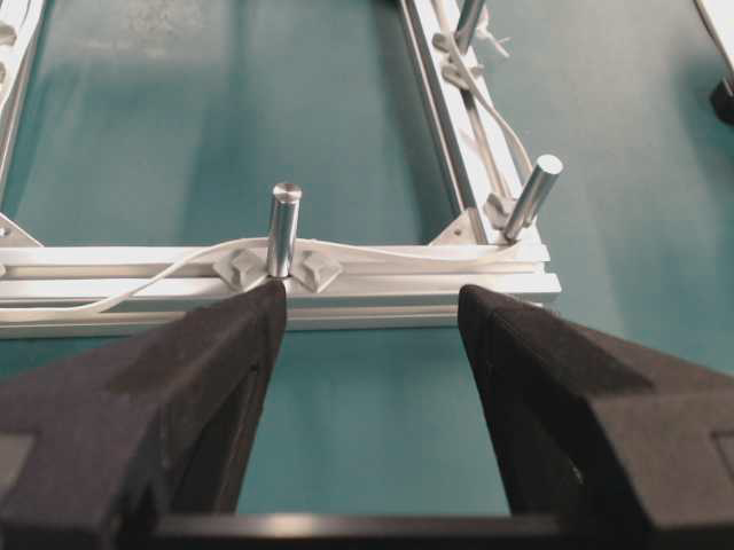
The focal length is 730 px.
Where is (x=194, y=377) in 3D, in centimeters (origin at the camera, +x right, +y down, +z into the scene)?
(-2.3, 1.5, 10.4)

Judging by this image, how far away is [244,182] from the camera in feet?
1.355

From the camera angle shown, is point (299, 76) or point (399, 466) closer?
point (399, 466)

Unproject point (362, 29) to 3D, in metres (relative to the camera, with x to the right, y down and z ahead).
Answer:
(0.007, -0.174, 0.523)

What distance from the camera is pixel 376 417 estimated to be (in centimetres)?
33.6

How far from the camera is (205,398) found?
0.366 feet

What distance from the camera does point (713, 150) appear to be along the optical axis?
19.80 inches

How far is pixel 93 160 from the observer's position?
405 mm

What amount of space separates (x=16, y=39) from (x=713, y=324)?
1.393 feet

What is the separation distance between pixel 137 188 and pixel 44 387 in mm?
316

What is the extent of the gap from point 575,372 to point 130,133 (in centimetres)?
37.1

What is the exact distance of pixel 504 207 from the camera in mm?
380

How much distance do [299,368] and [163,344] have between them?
0.757 feet

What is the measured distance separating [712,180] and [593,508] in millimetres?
455

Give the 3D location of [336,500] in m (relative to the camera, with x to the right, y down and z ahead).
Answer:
(-0.007, 0.097, 0.309)

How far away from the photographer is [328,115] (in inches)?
18.08

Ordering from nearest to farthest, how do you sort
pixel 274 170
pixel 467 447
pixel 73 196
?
1. pixel 467 447
2. pixel 73 196
3. pixel 274 170

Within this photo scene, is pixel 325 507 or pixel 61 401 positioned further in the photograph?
pixel 325 507

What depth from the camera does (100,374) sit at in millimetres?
102

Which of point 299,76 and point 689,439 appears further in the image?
point 299,76

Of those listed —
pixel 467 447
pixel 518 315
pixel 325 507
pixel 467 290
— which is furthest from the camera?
pixel 467 447

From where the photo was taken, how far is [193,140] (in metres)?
0.427

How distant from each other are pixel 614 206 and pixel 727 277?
0.077 metres
